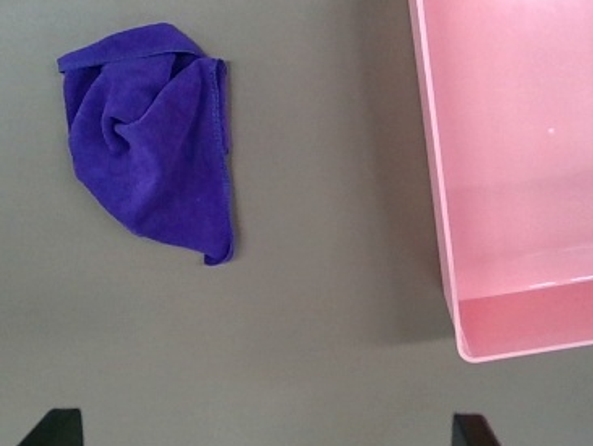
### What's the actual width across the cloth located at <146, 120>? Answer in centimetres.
13.8 centimetres

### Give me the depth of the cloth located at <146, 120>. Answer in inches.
20.4 inches

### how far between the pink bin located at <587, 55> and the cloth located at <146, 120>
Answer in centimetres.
38.7 centimetres

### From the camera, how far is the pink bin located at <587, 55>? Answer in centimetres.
55.3 centimetres

